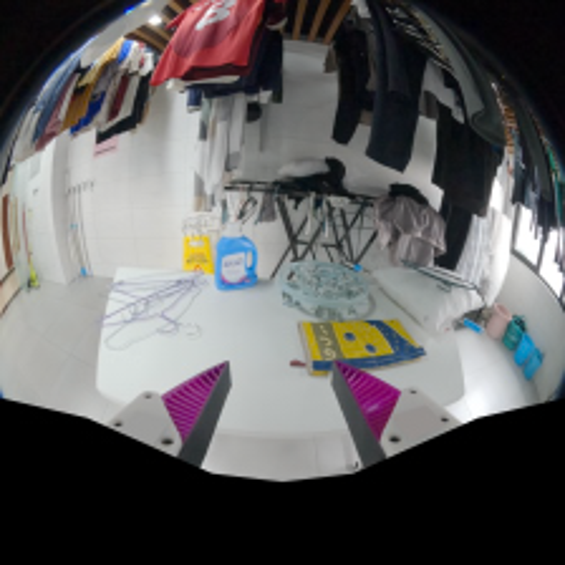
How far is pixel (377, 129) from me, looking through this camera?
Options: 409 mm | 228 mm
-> 409 mm
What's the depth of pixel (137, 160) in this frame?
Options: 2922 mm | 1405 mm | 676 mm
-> 1405 mm
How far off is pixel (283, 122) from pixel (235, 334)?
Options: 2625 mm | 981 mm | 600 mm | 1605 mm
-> 1605 mm
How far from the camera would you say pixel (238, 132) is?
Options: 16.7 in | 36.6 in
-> 36.6 in
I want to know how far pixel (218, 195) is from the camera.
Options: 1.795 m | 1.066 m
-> 1.066 m
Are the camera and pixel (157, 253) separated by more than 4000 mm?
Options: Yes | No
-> No
